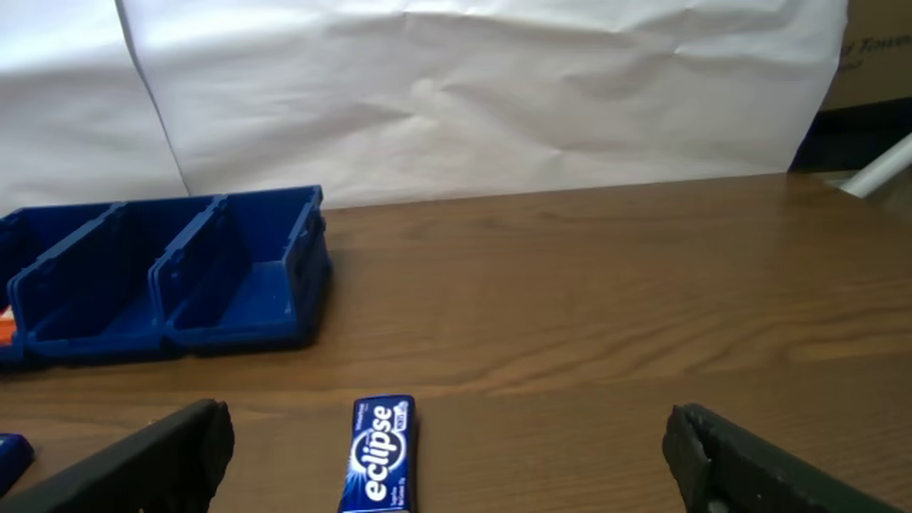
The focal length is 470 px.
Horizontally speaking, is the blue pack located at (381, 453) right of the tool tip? no
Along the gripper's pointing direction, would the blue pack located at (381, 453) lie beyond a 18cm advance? no
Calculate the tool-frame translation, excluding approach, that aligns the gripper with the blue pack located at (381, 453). 4.1cm left, then 13.8cm down
